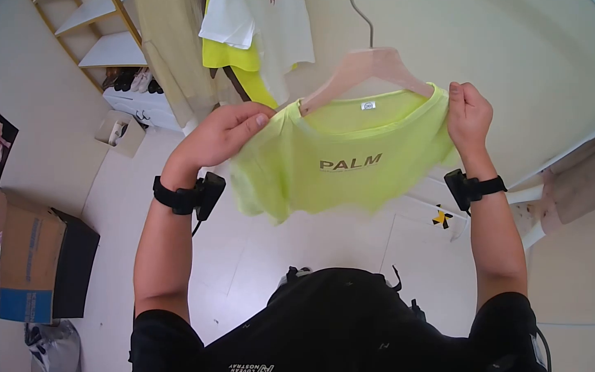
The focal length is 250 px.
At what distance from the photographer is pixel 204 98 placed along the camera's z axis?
3.490 feet

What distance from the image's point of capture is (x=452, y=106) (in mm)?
285

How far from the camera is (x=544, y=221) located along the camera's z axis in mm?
852

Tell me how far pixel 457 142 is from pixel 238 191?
0.364 m

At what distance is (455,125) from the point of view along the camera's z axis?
11.70 inches

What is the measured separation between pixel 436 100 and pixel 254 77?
2.004 ft

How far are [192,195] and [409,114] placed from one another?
12.45 inches

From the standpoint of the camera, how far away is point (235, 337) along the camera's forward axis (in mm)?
276

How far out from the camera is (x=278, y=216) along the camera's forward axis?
1.576ft

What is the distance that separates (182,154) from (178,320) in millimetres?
211

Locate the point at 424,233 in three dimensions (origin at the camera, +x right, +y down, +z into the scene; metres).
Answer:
(0.767, 0.289, 1.375)

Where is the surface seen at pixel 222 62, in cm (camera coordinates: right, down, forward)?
(-21.6, -34.3, 62.6)

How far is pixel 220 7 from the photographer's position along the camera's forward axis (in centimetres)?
44.9

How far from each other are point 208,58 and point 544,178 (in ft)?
5.750

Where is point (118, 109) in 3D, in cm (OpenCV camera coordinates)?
(-142.2, -59.2, 155.1)

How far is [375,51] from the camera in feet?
0.779

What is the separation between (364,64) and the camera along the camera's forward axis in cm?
25.0

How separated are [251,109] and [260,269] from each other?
122.1cm
